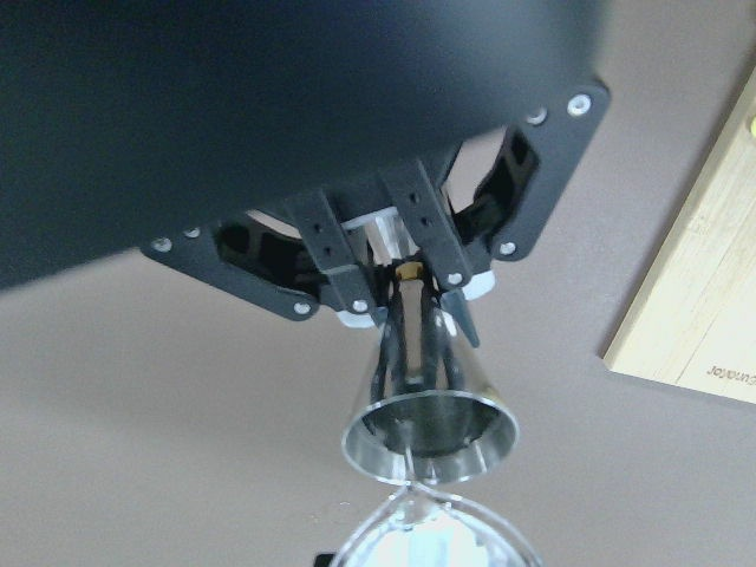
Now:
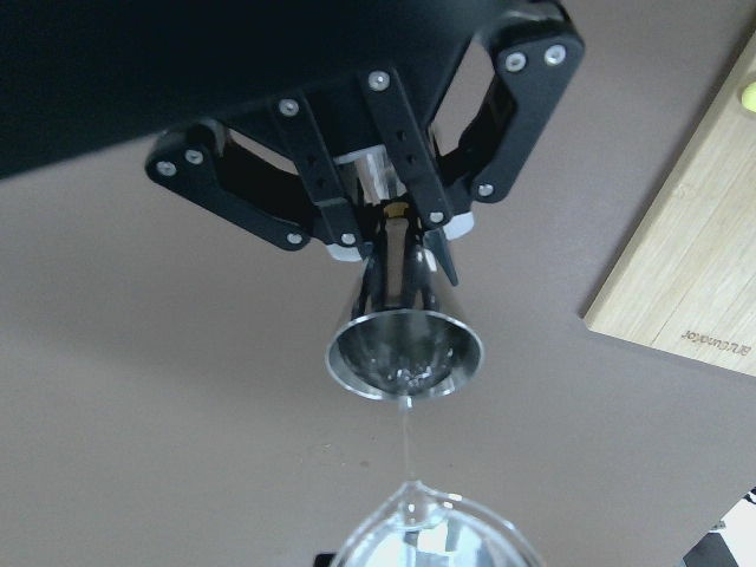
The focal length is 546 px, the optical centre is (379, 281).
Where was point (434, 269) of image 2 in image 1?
[454, 334]
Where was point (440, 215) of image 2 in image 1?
[458, 277]
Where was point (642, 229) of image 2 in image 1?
[658, 264]
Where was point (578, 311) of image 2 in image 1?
[596, 351]
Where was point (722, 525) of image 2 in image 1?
out of view
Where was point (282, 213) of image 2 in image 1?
[285, 283]
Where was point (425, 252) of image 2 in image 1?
[444, 315]
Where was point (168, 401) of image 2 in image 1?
[176, 463]
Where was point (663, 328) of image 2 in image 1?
[687, 366]
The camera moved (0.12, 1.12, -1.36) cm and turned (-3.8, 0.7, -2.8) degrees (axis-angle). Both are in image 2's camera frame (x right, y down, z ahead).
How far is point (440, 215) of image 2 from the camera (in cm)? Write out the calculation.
In image 1: (458, 277)
Lens distortion: small
Without the rotation = (458, 277) rotated by (3.8, -0.7, 2.8) degrees = (452, 244)
Disparity in y = 244 - 215 = 29 px
Pixels from centre = 244 - 281 = -37 px
Depth = (focal length * move down - pixels from centre * move ahead) / disparity = (546 * 1.12 - (-37) * (-1.36)) / 29 = (611.52 - 50.32) / 29 = 561.2 / 29 = 19.4 cm
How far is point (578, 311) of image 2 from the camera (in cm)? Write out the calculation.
In image 1: (596, 351)
Lens distortion: small
Without the rotation = (596, 351) rotated by (3.8, -0.7, 2.8) degrees = (584, 324)
Disparity in y = 324 - 311 = 13 px
Pixels from centre = 324 - 281 = 43 px
Depth = (focal length * move down - pixels from centre * move ahead) / disparity = (546 * 1.12 - 43 * (-1.36)) / 13 = (611.52 - (-58.48)) / 13 = 670 / 13 = 51.5 cm
